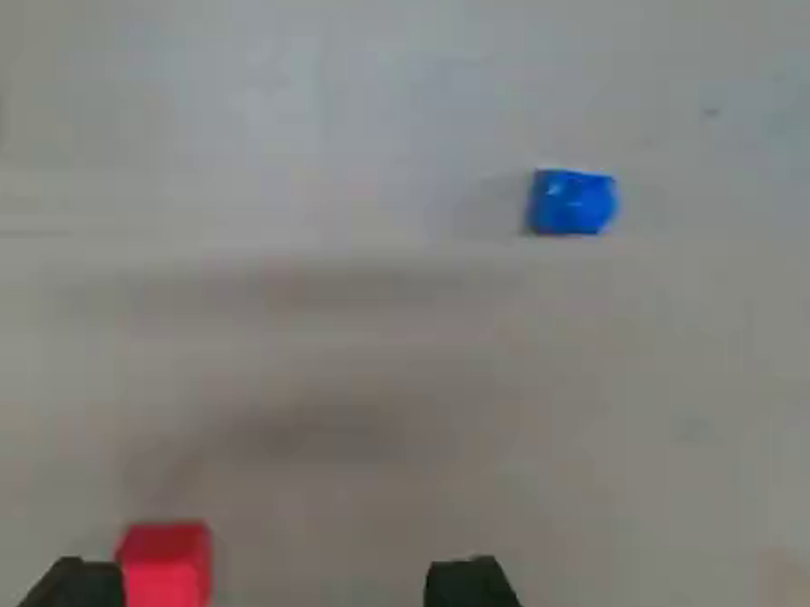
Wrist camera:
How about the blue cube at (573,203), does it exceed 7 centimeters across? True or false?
false
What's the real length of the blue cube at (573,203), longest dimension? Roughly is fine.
5 centimeters
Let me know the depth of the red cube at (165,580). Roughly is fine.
39 centimeters
